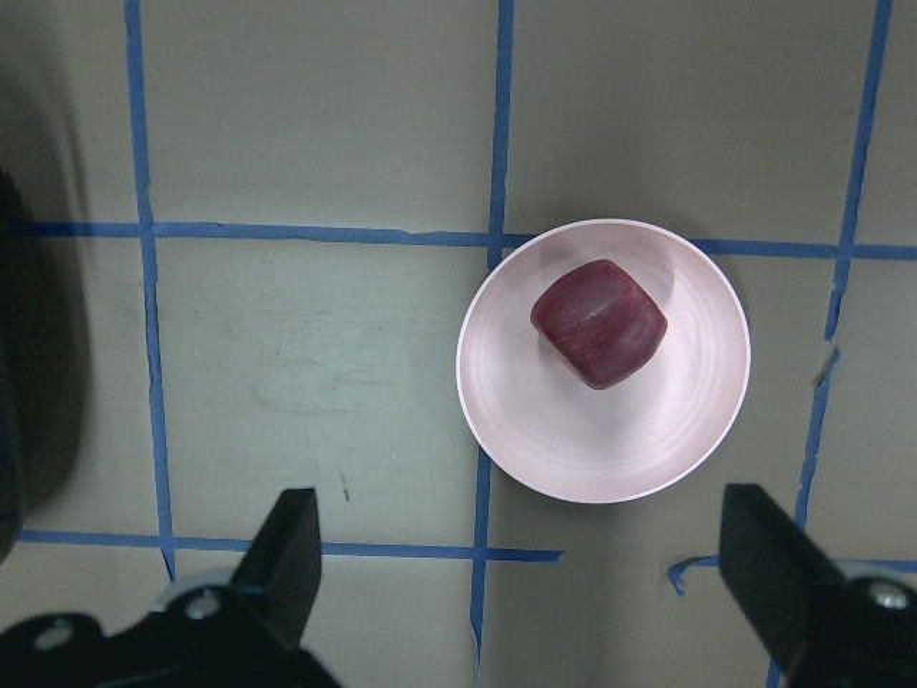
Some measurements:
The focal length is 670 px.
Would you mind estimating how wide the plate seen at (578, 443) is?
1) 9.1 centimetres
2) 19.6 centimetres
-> 2) 19.6 centimetres
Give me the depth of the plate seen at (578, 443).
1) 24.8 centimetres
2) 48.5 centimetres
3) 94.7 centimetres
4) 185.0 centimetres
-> 2) 48.5 centimetres
